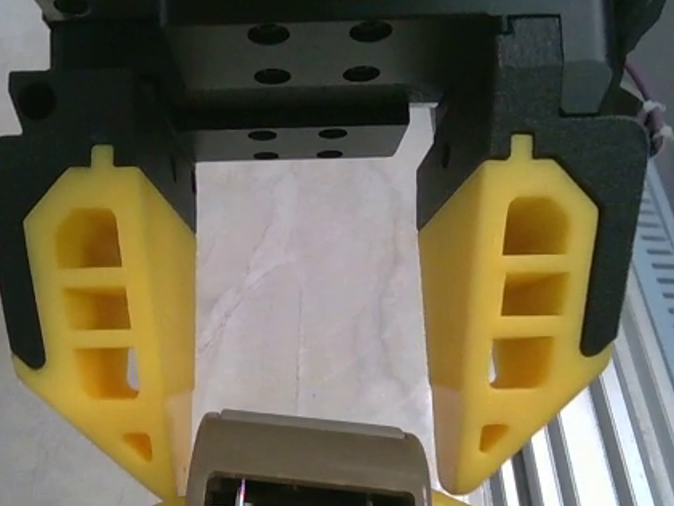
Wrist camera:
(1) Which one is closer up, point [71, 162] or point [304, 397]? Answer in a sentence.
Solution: The closer one is point [71, 162].
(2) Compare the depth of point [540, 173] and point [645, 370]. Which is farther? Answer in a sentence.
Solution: It's point [645, 370].
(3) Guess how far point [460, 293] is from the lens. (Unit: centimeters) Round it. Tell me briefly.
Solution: Close to 11 cm.
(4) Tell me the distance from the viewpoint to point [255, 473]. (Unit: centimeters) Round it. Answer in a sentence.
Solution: The depth is 7 cm.
